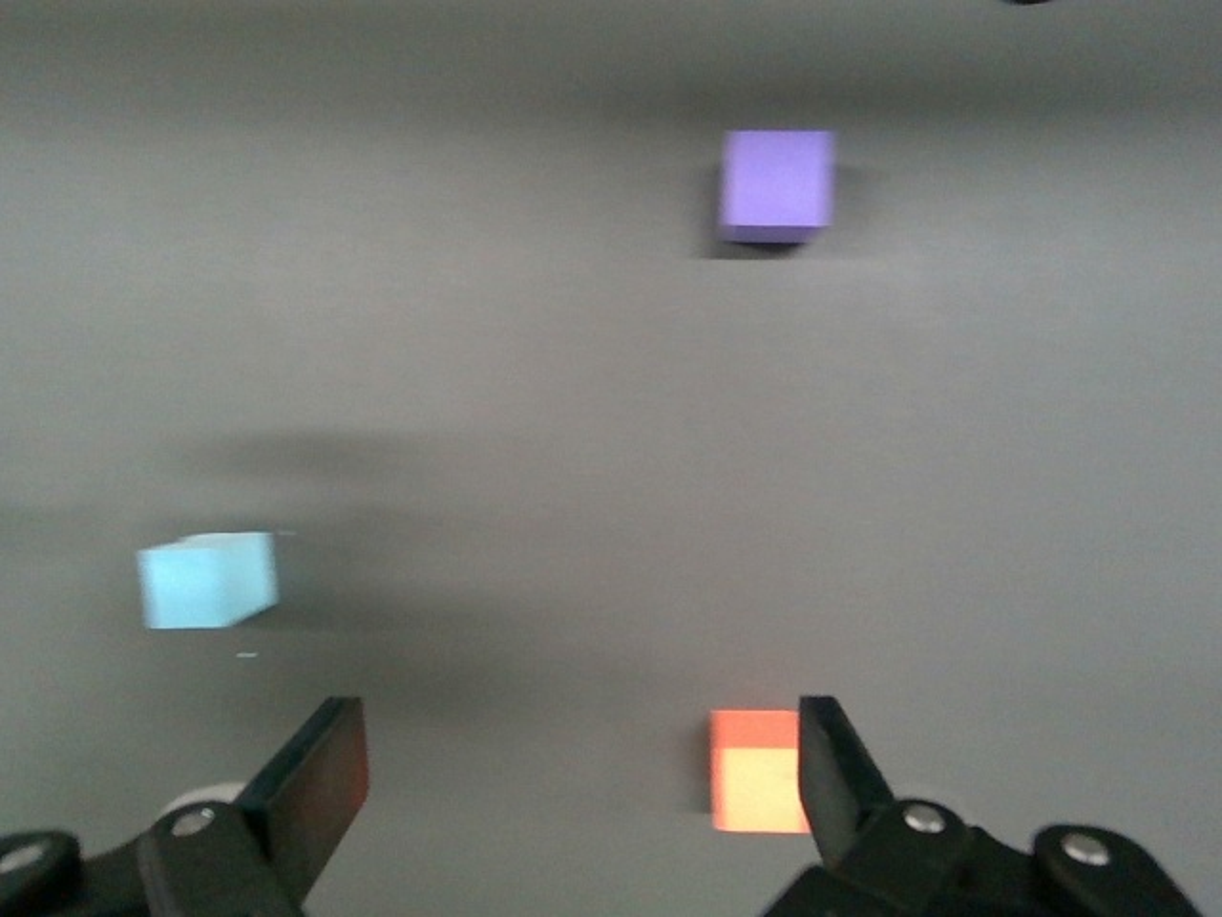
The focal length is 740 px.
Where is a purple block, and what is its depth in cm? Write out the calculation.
Pixel: (778, 172)
Opposite edges: (723, 184), (832, 188)
Apparent span = sqrt((832 - 723)^2 + (188 - 184)^2) = 109 px
Real span ≈ 7.1 cm
Depth = focal length * real span / apparent span = 740 * 7.1 / 109 = 48.2 cm
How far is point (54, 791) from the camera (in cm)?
63.6
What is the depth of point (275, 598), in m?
0.599
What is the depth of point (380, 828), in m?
0.613
